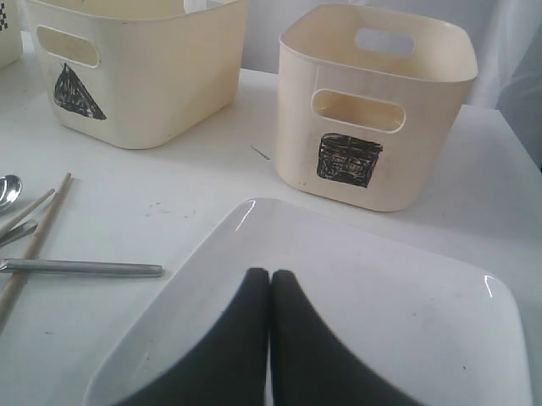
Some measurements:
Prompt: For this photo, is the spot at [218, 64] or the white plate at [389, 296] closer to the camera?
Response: The nearer one is the white plate at [389, 296].

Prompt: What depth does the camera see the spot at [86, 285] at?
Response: 31.6 cm from the camera.

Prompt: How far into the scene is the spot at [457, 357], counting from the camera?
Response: The camera is 29.4 cm from the spot at [457, 357].

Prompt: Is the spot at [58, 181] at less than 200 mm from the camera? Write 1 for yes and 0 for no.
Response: 0

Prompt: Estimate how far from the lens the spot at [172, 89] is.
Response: Roughly 46.1 cm from the viewpoint.

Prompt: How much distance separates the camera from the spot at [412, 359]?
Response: It's about 28.9 cm away.

